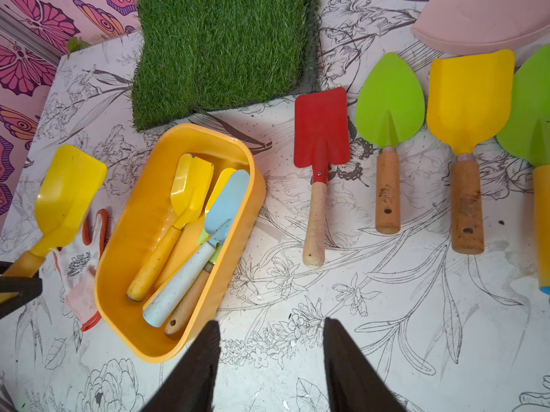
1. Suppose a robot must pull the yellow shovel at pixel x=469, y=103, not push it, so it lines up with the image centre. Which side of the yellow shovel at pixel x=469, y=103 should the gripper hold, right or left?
left
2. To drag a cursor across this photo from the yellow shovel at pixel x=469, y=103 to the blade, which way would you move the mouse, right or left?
left
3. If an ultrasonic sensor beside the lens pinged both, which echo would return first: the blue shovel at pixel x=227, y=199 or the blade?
the blade
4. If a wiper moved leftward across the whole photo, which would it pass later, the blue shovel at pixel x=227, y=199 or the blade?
the blade
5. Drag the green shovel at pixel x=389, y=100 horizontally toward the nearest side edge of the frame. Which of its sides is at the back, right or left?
left
